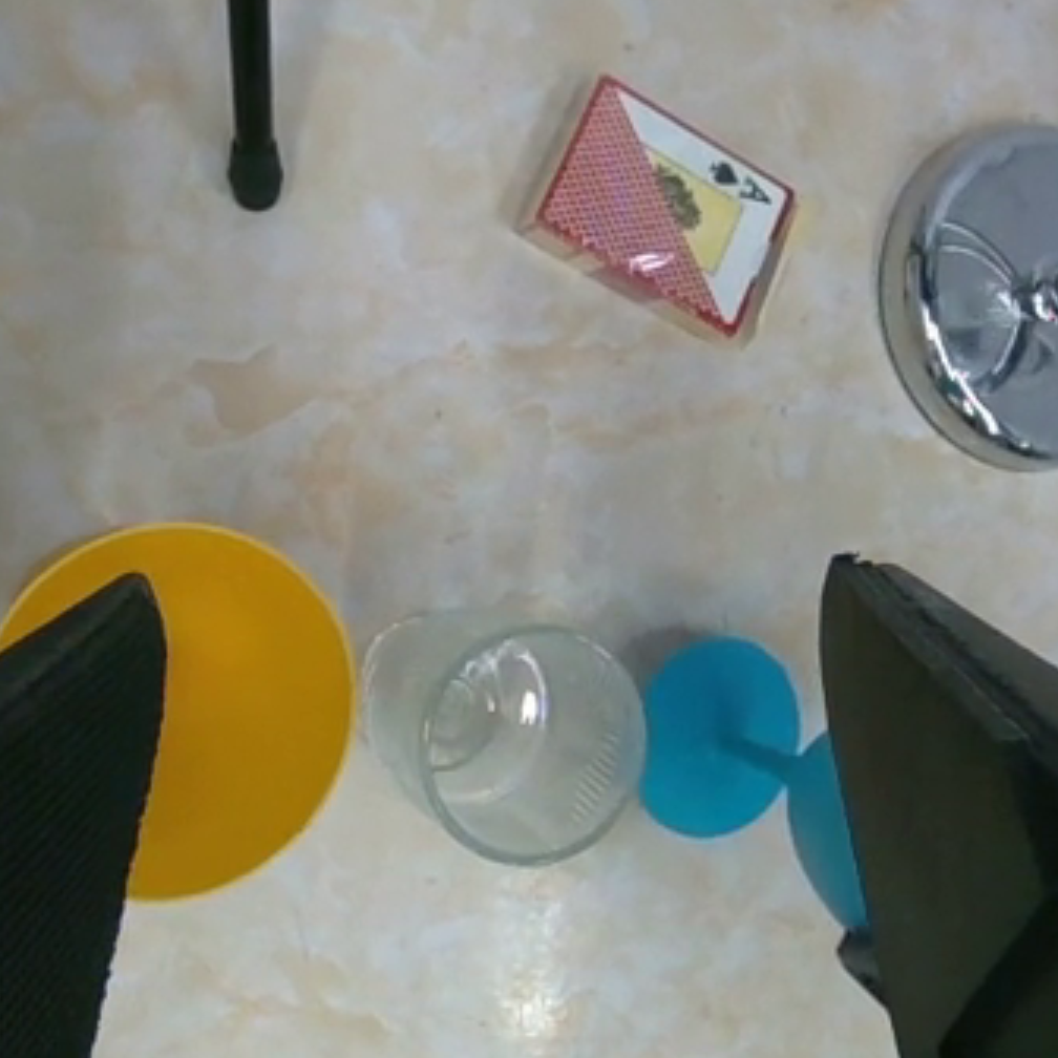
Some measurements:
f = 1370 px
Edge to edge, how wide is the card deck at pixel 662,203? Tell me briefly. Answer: 9.6 cm, roughly.
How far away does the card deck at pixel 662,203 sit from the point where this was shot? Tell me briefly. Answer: Around 51.0 cm.
